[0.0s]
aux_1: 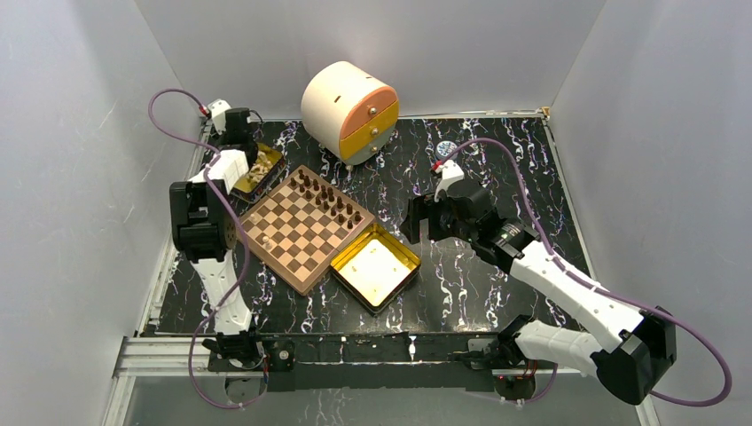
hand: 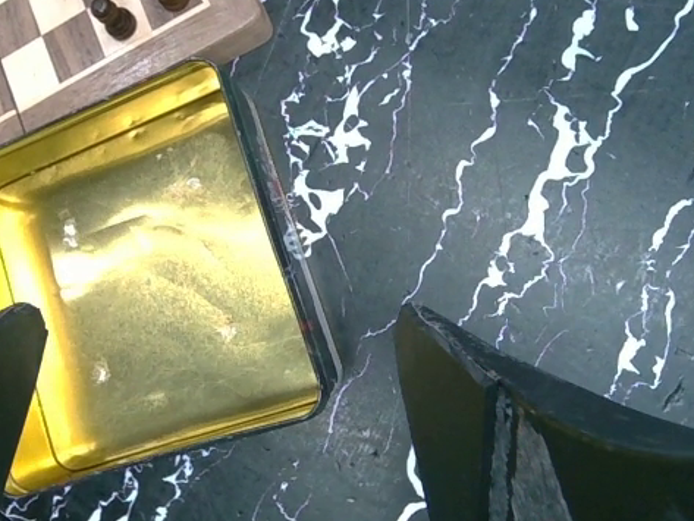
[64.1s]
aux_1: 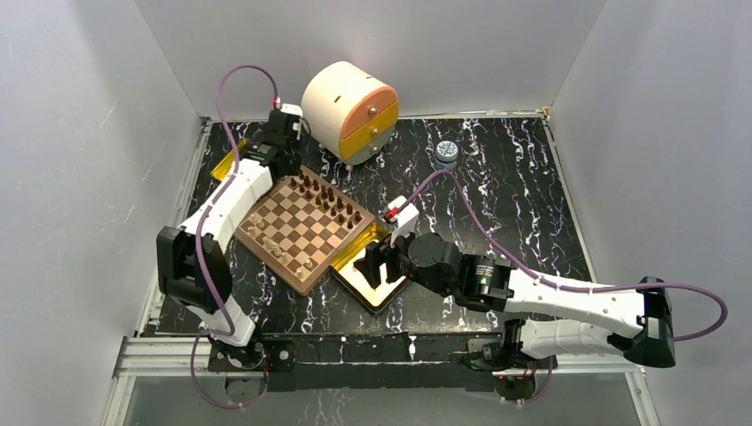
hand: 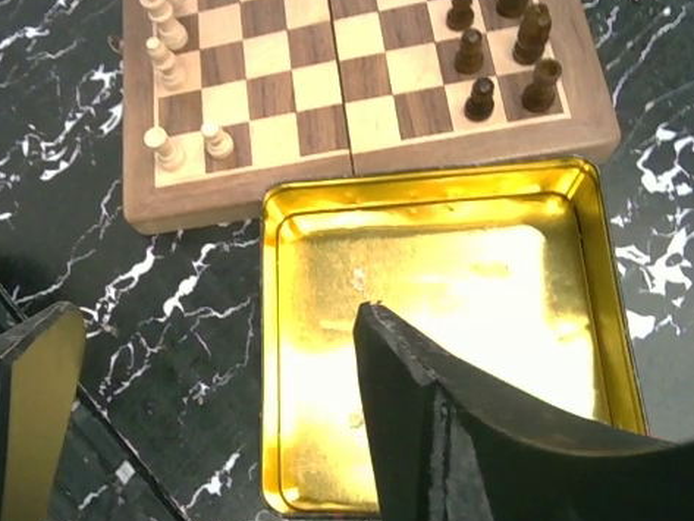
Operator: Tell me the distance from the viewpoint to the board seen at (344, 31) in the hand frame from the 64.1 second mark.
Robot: Roughly 0.400 m.
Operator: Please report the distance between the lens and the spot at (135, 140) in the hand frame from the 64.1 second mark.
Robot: Depth: 0.394 m.
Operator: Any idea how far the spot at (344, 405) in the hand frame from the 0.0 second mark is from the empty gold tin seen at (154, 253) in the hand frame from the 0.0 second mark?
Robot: Just about 0.128 m.
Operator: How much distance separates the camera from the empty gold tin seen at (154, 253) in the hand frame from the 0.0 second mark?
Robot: Depth: 0.335 m.
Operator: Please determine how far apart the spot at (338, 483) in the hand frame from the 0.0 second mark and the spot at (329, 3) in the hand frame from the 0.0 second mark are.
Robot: Best guess: 0.243 m.
